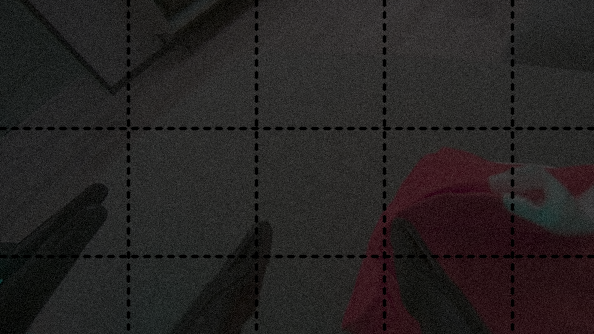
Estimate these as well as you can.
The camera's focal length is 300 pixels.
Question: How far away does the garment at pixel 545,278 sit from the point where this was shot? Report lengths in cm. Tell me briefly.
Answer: It's 10.6 centimeters away.

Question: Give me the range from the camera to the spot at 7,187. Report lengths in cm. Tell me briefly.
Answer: 177.1 centimeters, roughly.

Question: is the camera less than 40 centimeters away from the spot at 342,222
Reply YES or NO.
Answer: YES

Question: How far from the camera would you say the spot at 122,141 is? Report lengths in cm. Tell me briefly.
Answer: 153.2 centimeters.

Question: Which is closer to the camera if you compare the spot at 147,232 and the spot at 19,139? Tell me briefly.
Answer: The spot at 147,232, by the look of it.

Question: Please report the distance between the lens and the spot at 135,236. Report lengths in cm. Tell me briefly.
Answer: It's 33.3 centimeters away.

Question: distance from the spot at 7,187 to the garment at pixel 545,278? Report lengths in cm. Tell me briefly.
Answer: About 239.5 centimeters, straight-line.

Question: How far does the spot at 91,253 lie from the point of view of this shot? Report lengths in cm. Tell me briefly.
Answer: Its depth is about 36.0 centimeters.

